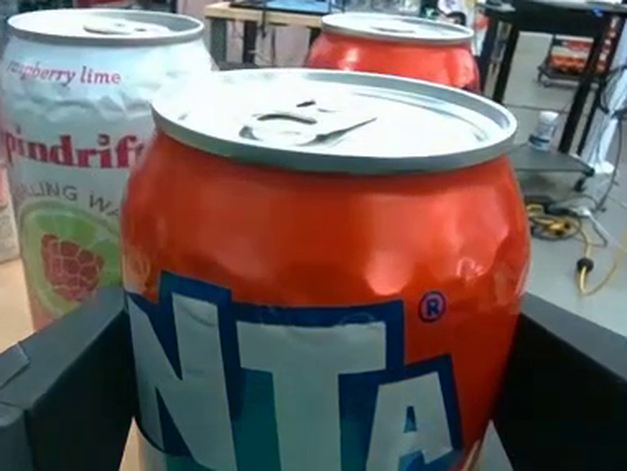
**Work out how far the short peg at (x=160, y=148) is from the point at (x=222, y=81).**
I don't see any short peg in this image.

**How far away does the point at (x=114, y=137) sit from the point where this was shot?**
133 millimeters

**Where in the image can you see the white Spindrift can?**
(x=86, y=150)

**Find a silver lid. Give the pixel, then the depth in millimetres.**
(x=323, y=104), 80 millimeters

